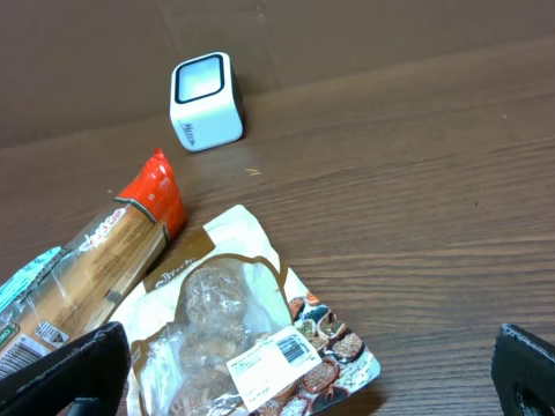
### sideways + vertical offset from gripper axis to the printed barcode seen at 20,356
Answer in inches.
It's 8 inches to the left and 5 inches down.

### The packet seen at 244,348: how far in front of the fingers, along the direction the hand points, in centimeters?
About 11 centimeters along the axis.

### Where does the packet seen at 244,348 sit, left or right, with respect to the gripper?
left

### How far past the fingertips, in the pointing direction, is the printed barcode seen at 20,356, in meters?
0.12 meters along the approach axis.

